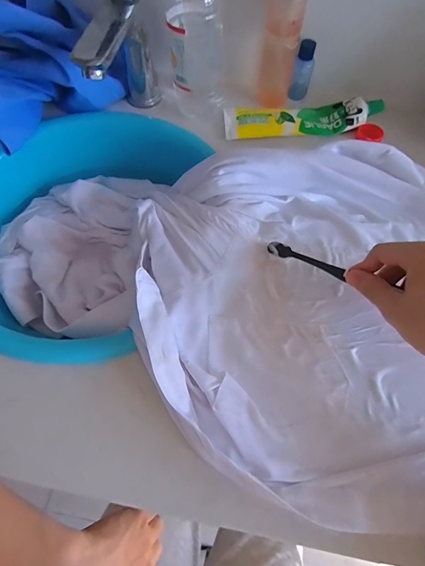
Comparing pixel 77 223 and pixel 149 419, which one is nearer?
pixel 149 419

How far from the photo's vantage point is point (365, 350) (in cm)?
32.2

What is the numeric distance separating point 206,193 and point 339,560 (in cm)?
101.4

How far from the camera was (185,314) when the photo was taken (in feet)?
1.056

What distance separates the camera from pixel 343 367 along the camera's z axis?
31.4 cm

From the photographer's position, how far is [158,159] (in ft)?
1.681

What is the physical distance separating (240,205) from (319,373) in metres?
0.194

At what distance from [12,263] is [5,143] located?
142mm

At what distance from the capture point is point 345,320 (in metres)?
0.337

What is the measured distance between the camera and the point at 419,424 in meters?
0.292

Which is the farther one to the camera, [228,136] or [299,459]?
[228,136]

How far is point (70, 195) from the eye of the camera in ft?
1.467

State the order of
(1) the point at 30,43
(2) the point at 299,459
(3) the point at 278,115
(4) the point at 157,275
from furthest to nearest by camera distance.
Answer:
(3) the point at 278,115, (1) the point at 30,43, (4) the point at 157,275, (2) the point at 299,459

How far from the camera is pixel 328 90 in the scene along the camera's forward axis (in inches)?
19.68

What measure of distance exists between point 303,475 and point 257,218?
25.0 cm

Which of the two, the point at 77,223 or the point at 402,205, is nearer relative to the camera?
the point at 402,205

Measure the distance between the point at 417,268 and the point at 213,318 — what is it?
0.177m

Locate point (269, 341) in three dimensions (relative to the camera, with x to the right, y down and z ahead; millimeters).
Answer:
(54, 55, 326)

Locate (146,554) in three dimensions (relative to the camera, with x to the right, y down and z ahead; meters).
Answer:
(-0.060, 0.245, 0.310)

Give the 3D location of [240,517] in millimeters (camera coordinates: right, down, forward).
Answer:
(21, 180, 263)

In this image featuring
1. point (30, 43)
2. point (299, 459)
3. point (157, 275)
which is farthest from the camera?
point (30, 43)

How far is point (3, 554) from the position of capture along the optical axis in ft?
0.780

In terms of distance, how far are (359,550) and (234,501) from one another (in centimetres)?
9.8
